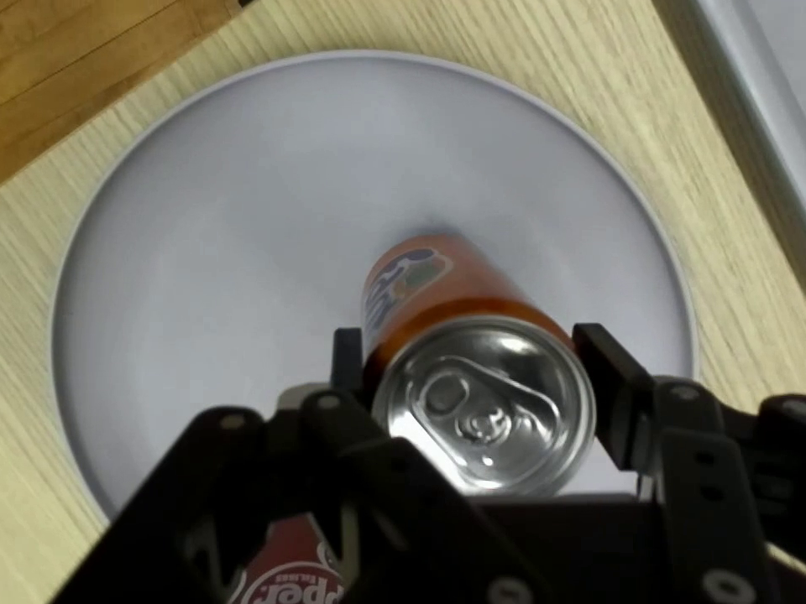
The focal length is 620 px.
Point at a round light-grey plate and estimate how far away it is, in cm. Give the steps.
Pixel: (348, 149)
Edge pixels: (53, 322), (630, 183)
Span in the image = √((630 - 53)² + (322 - 183)²) = 594 px
True span ≈ 24.3 cm
Distance from the camera = focal length × true span / span in the image = 620 × 24.3 / 594 = 25.4 cm
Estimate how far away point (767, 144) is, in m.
0.22
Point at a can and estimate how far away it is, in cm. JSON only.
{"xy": [475, 380], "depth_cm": 14.3}
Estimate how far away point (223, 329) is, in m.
0.27
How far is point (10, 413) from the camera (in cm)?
29.0
